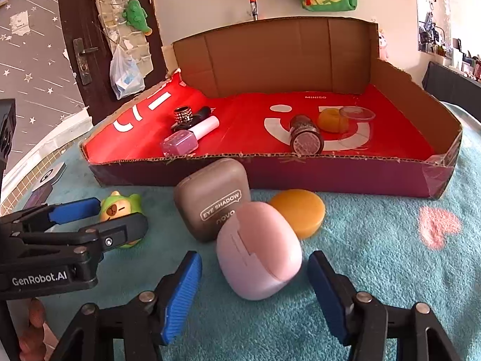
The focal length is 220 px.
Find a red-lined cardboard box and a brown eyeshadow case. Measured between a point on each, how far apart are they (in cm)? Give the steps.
Red-lined cardboard box: at (261, 73), depth ≈ 33.0 cm
Brown eyeshadow case: at (207, 197), depth ≈ 12.3 cm
Gap across the image ≈ 22.2 cm
Depth gap = 33.0 - 12.3 = 20.7 cm
Total distance = √(gap across the image² + depth gap²) = √(22.2² + 20.7²) = 30.4 cm
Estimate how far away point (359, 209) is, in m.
0.145
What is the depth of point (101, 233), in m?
0.106
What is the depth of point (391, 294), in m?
0.096
